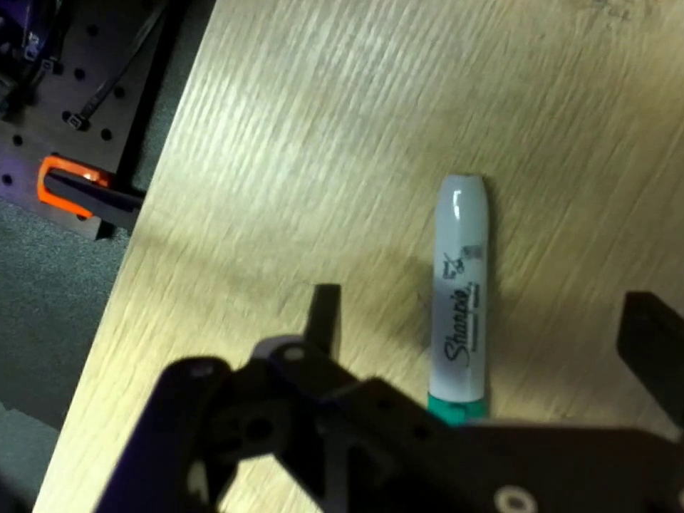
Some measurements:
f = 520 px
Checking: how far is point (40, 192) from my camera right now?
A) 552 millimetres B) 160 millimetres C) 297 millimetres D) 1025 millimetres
C
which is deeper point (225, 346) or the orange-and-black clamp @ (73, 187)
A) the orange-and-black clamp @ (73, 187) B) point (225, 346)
A
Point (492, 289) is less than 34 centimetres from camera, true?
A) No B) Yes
B
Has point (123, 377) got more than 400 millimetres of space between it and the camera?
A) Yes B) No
B
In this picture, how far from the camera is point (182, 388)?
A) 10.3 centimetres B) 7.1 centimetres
A
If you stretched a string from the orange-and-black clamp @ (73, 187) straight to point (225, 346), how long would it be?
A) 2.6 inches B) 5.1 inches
B
